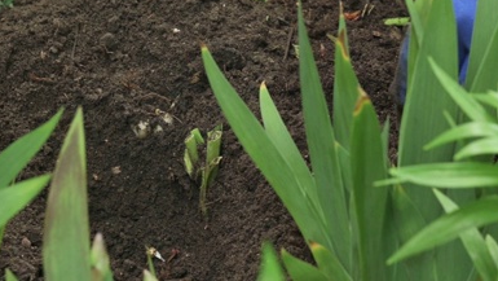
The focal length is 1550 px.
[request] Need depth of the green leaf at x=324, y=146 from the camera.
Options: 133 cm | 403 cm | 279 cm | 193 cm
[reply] 133 cm
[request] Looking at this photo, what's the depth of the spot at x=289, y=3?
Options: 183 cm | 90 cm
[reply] 183 cm
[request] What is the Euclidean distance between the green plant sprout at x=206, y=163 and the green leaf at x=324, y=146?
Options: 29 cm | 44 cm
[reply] 29 cm
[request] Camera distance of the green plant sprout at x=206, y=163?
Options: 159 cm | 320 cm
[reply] 159 cm
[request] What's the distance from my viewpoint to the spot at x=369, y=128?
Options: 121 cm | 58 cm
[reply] 121 cm
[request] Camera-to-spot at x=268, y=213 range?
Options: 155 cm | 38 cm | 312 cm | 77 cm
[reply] 155 cm
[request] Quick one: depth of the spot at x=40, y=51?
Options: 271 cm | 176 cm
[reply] 176 cm
